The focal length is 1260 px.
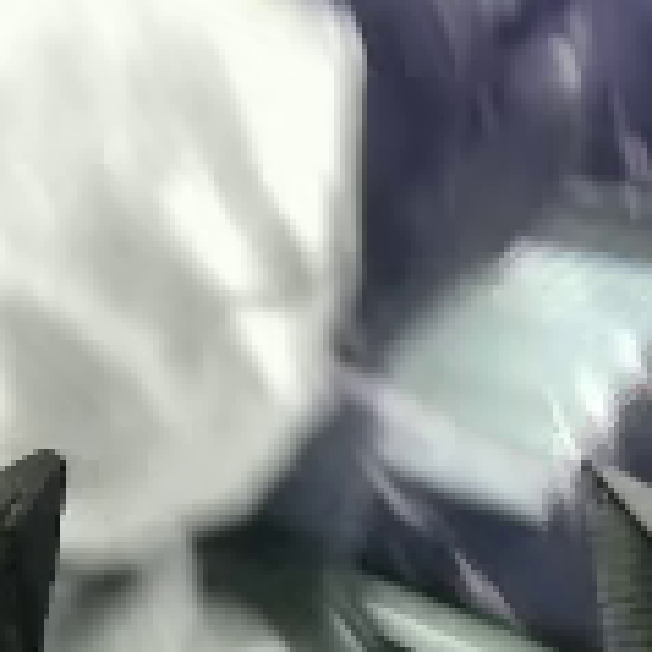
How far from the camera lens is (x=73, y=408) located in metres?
0.293

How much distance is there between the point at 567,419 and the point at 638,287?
3.4 cm

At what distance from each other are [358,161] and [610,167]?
42 mm

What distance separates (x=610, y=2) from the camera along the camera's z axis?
150mm

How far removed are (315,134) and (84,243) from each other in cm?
7.8

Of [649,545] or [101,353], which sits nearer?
[649,545]

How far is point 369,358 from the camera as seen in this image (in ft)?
0.732

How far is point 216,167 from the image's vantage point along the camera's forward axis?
0.700 feet

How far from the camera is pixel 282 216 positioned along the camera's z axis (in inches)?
8.33

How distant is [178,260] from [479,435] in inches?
2.60

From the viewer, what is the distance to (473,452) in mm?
222

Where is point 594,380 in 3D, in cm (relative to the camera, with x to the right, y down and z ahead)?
(4.1, 0.8, 19.3)

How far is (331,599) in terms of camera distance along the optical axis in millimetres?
290

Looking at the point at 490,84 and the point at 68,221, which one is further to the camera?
the point at 68,221

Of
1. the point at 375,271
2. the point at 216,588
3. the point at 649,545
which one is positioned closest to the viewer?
the point at 649,545

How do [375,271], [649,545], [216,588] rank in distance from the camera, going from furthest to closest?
[216,588] → [375,271] → [649,545]

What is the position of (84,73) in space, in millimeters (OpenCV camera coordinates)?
(-42, -44, 218)

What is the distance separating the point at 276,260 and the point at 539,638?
0.308 ft

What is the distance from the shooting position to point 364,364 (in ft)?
0.740

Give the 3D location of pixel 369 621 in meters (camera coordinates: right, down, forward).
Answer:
(0.010, 0.067, 0.286)

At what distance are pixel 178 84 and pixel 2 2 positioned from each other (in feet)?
0.128

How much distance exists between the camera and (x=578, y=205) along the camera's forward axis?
0.567 feet

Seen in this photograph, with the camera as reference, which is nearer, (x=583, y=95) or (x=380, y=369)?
(x=583, y=95)
